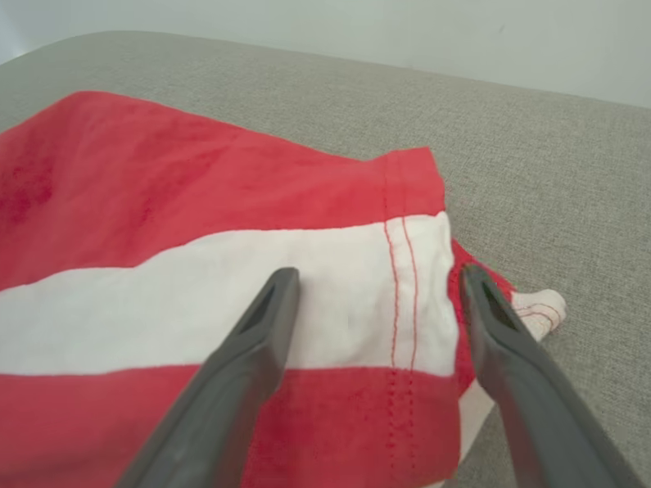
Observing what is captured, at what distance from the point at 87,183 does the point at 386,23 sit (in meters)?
0.45

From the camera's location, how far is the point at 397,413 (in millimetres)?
89

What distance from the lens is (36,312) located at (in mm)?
131

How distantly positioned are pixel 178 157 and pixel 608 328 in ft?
0.57

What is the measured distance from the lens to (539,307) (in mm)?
134

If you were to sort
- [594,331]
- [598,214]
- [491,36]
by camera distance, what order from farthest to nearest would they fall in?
[491,36] > [598,214] > [594,331]

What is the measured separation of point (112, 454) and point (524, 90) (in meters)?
0.31

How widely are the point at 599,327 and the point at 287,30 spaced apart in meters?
0.57

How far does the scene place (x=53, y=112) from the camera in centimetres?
18.1

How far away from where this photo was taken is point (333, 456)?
3.59 inches

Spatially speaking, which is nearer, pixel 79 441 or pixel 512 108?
pixel 79 441

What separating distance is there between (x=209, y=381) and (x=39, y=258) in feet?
0.35

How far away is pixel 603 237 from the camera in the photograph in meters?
0.17

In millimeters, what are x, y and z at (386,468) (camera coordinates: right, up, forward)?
(13, -50, 88)

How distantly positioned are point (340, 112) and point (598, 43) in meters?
0.32

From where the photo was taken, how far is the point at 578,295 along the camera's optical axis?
0.500 feet

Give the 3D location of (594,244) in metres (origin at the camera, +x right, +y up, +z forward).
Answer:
(0.123, 0.000, 0.169)

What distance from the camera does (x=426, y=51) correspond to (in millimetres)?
486

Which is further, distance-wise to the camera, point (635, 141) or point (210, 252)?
point (635, 141)

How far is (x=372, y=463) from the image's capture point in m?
0.09

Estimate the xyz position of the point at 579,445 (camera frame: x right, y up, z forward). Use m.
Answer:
(0.038, -0.031, 0.056)

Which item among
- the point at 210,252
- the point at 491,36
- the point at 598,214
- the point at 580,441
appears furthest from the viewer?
the point at 491,36

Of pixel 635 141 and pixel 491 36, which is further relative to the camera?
pixel 491 36
